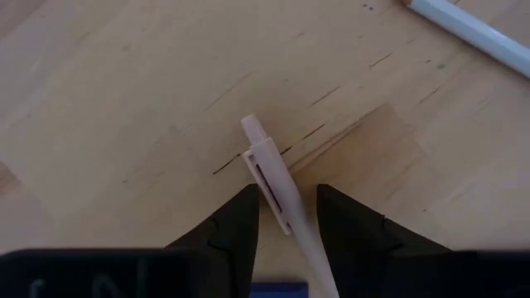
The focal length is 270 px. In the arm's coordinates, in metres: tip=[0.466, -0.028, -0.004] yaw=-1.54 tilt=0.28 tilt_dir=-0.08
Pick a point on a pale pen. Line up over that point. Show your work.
Pale pen: at (277, 186)
Where the gripper would land: (290, 197)
Gap right in the picture: about -0.006 m
Gap up in the picture: about 0.004 m
Picture right, in the arm's axes = (cos(yaw), sin(yaw)) = (cos(-1.54), sin(-1.54)) = (0.031, -1.000)
Picture up, in the arm's axes = (-sin(yaw), cos(yaw)) = (1.000, 0.031)
Move = gap right * picture right + gap up * picture up = -0.006 * (0.031, -1.000) + 0.004 * (1.000, 0.031) = (0.004, 0.006) m
New position = tip + move = (0.466, -0.028) + (0.004, 0.006) = (0.470, -0.022) m
Length of the move = sqrt(0.004^2 + 0.006^2) = 0.007 m
Lined up before moving (within 0.02 m)? 0.007 < 0.02, so yes
